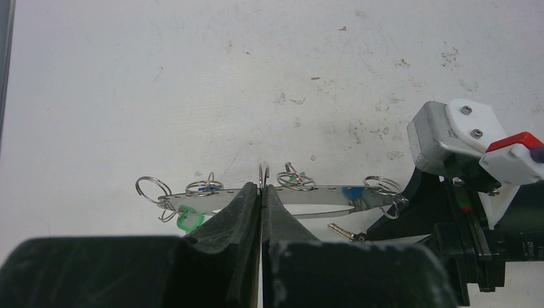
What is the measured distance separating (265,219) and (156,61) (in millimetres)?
345

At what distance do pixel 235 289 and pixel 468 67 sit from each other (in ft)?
1.473

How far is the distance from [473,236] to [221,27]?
37.1 cm

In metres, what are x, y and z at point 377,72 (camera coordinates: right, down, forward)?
(0.144, -0.115, 0.372)

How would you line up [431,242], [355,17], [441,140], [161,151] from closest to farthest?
[441,140] < [431,242] < [161,151] < [355,17]

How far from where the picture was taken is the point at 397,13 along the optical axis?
1.320ft

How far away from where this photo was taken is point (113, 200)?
31.4 centimetres

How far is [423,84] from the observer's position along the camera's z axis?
1.209 ft

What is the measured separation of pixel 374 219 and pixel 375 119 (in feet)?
0.411

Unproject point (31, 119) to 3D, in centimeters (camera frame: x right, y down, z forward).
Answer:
(-29.6, -4.8, 34.0)

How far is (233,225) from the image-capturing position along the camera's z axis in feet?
0.288

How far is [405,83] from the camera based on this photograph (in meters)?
0.368

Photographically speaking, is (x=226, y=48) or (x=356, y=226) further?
(x=226, y=48)

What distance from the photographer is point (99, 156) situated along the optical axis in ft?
1.077

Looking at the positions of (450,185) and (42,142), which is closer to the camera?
(450,185)

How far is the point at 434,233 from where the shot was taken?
0.608 feet

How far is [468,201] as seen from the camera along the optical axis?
18.6 centimetres
